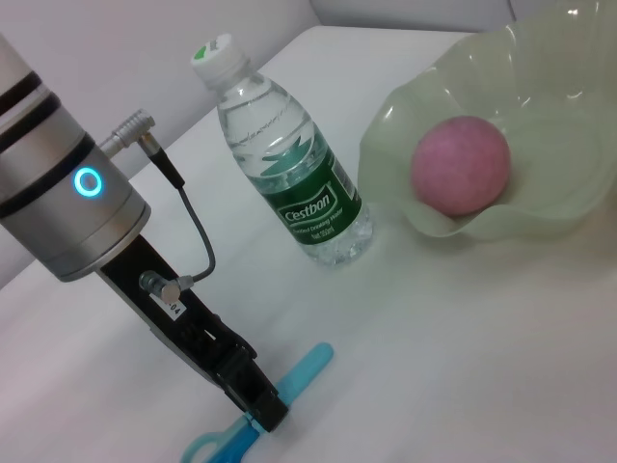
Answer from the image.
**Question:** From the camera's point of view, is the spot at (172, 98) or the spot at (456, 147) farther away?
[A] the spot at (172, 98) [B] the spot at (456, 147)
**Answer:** [A] the spot at (172, 98)

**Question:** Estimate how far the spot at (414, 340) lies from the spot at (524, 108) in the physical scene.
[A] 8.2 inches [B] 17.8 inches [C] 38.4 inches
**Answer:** [A] 8.2 inches

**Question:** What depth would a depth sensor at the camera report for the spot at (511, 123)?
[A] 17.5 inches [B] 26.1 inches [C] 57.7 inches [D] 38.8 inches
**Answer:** [A] 17.5 inches

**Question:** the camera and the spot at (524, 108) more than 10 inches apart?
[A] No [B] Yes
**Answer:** [B] Yes

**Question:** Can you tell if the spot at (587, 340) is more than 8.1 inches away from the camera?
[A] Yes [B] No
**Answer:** [A] Yes

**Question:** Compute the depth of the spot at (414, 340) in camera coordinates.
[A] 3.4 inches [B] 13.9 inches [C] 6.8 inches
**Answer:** [B] 13.9 inches

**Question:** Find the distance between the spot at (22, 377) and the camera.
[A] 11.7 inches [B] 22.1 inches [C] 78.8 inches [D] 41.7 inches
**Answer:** [B] 22.1 inches

